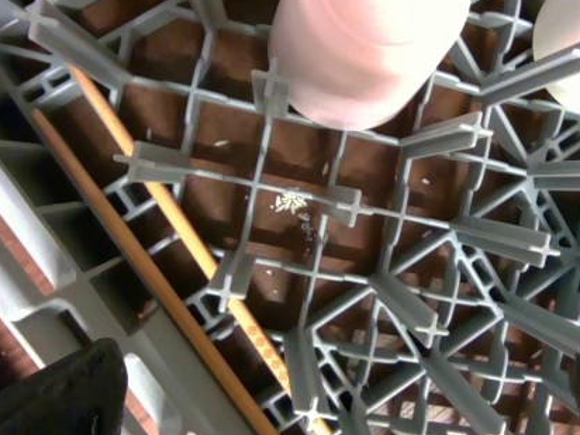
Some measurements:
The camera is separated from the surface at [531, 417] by 255 millimeters.
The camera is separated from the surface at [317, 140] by 248 millimeters.
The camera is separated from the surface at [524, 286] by 247 millimeters.
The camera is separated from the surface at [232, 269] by 196 millimeters.
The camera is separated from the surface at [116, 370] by 102 millimeters.
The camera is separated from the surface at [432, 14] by 138 millimeters.
